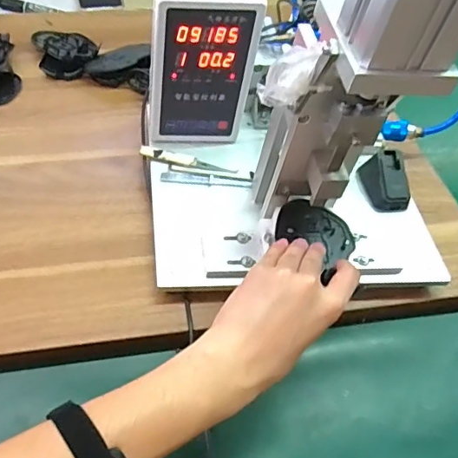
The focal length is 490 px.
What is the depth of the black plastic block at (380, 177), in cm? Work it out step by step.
Edge pixels: (384, 148), (384, 212)
Actual size ≈ 7.2 cm
Apparent size = 212 − 148 = 64 px
Depth = focal length × actual size / apparent size = 490 × 7.2 / 64 = 55.1 cm
